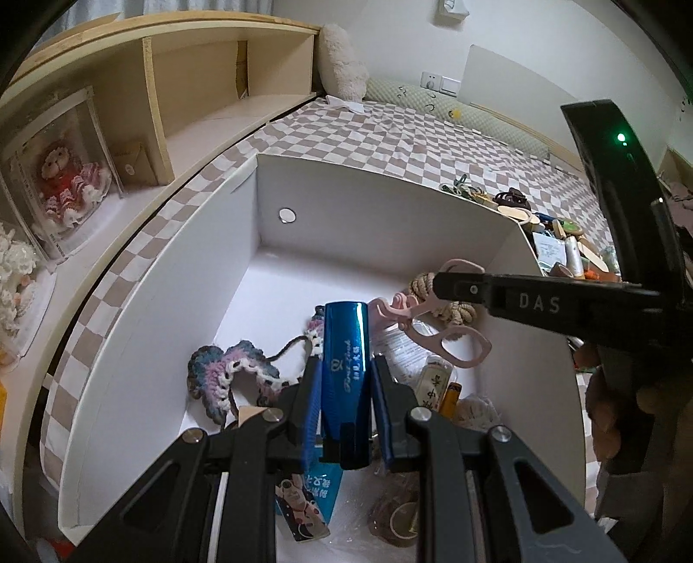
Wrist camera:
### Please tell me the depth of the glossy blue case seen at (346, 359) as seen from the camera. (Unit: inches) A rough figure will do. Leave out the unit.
5

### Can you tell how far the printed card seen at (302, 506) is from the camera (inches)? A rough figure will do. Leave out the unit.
5

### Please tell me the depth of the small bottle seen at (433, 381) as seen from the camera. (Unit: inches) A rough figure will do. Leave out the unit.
7

